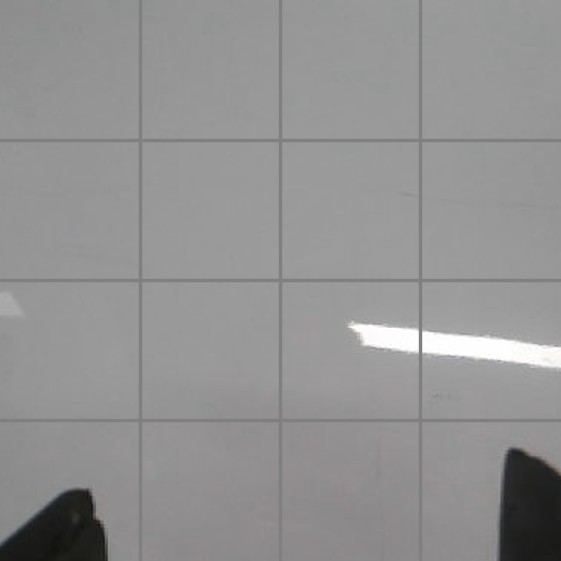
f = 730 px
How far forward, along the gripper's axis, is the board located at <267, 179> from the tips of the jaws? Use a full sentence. The remaining forward travel before the fingers are even with the board located at <267, 179> is 28.8 centimeters.
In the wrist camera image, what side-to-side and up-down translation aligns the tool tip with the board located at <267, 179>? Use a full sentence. Pointing the fingers straight at the board located at <267, 179> calls for a shift of 1.8 centimeters to the left and 1.5 centimeters up.
